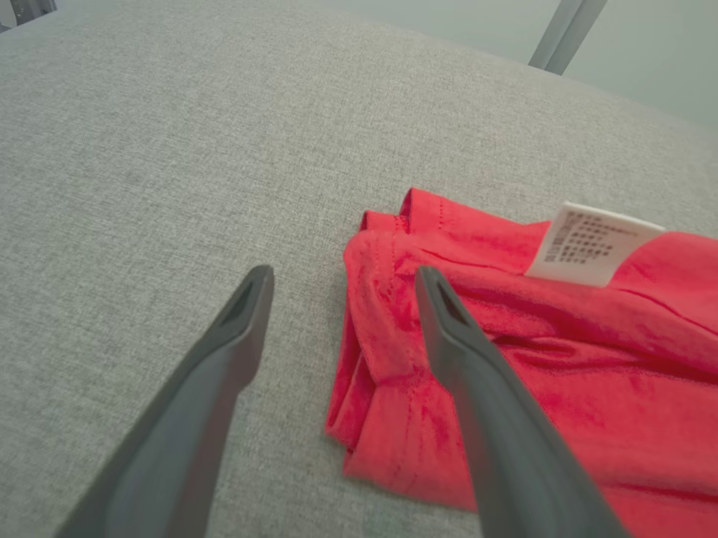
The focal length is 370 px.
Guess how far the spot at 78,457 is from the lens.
4.0 inches
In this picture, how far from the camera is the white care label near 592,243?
4.3 inches
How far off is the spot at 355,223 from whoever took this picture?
6.5 inches
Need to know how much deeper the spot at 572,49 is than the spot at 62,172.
18.8 inches
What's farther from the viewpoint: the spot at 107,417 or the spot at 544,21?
The spot at 544,21
